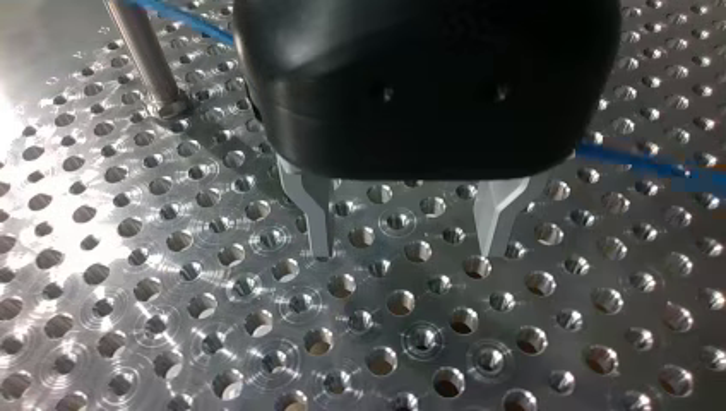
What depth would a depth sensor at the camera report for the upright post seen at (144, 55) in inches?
7.7
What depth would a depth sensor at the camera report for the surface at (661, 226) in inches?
7.0
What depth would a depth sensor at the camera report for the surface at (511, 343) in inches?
6.1
